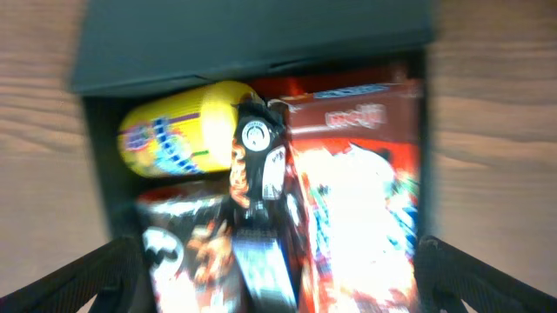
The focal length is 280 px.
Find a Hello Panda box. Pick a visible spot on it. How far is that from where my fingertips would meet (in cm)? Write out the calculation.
Where the fingertips would meet: at (275, 258), depth ≈ 9.5 cm
Hello Panda box: at (352, 124), depth ≈ 12.7 cm
Ahead = object depth − fingertip depth = 12.7 − 9.5 = 3.2 cm
Right of the fingertips ≈ 3.5 cm
Down from the fingertips ≈ -4.8 cm
Total distance = √(ahead² + right² + down²) = √(3.2² + 3.5² + (-4.8)²) = 6.7 cm
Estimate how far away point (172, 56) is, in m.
0.152
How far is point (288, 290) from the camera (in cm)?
19.4
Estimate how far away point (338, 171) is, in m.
0.132
